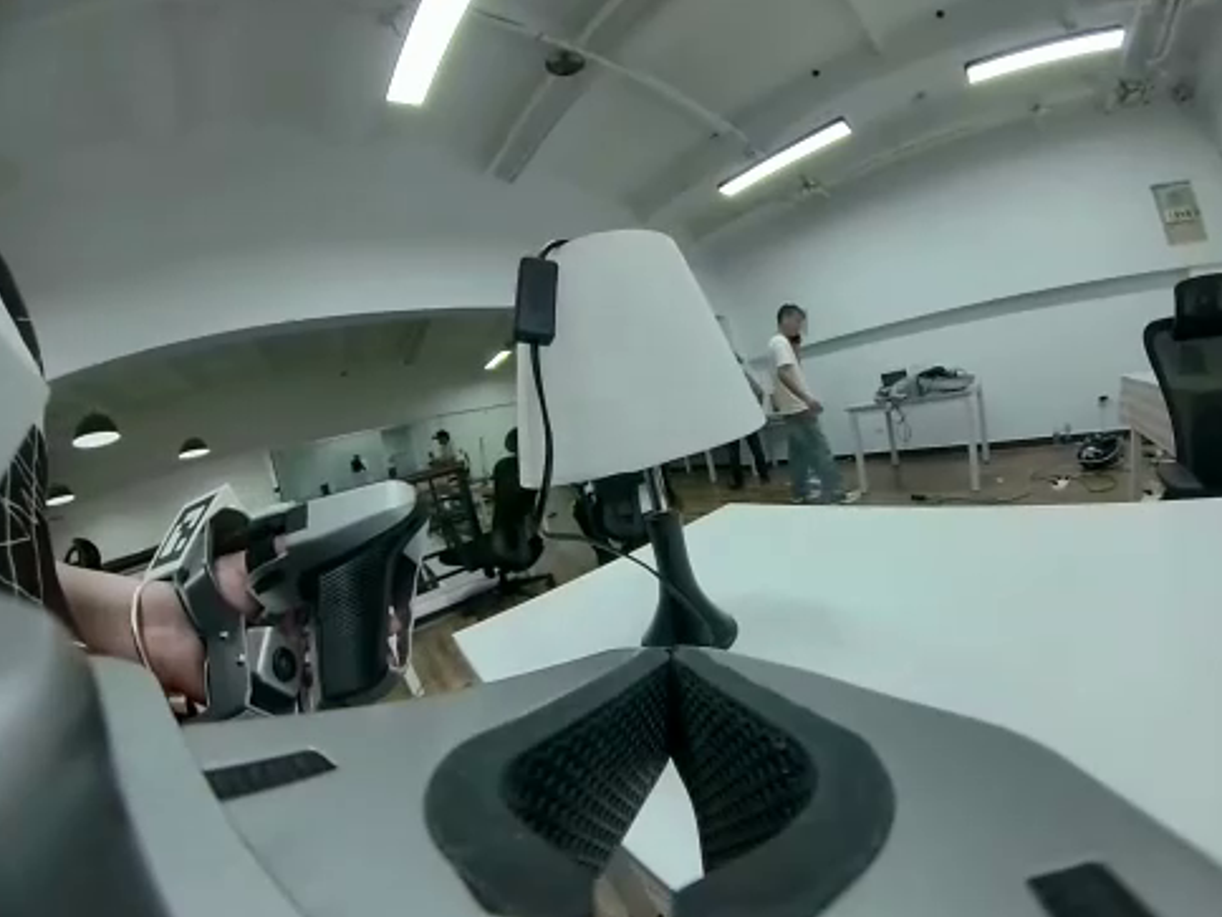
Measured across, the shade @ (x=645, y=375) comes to 13 cm.
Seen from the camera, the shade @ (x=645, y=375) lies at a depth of 24 cm.
